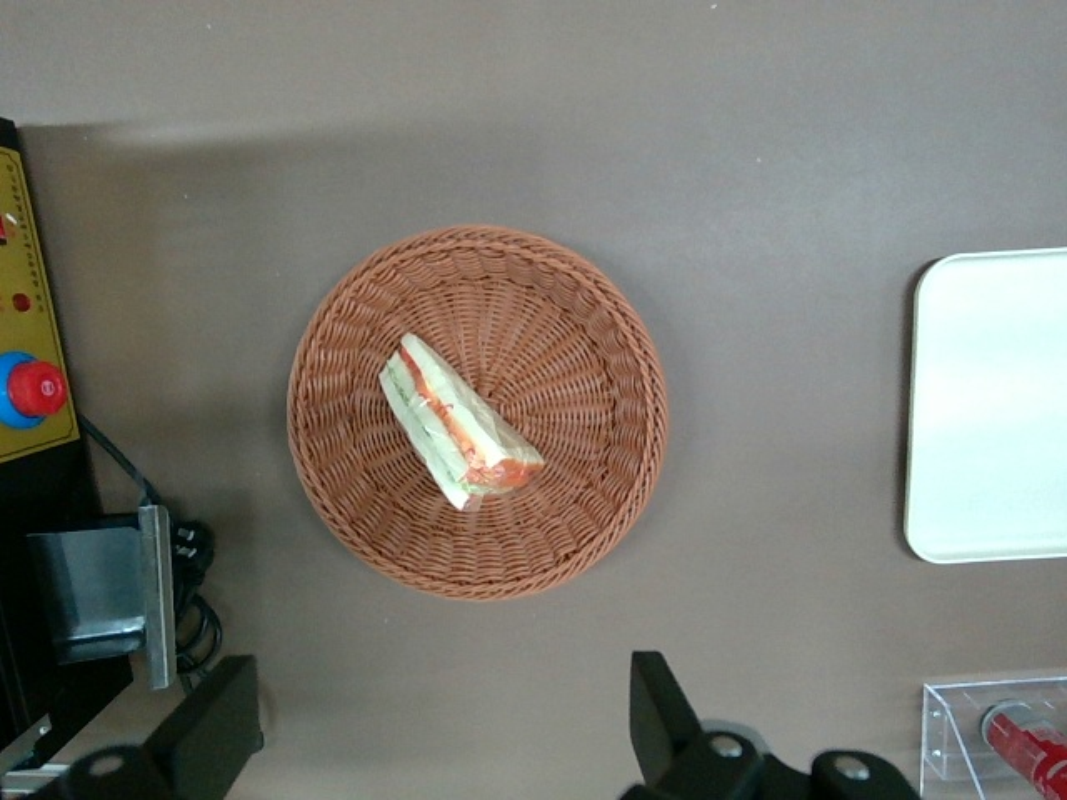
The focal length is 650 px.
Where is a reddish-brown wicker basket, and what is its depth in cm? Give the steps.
Position in the image: (539, 332)
Opposite edges: (289, 413), (666, 413)
Apparent span = 666 - 289 = 377 px
True span ≈ 28.9 cm
Depth = focal length * true span / apparent span = 650 * 28.9 / 377 = 49.8 cm
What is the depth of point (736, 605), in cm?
58.2
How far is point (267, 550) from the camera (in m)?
0.575
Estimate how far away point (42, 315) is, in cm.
51.3
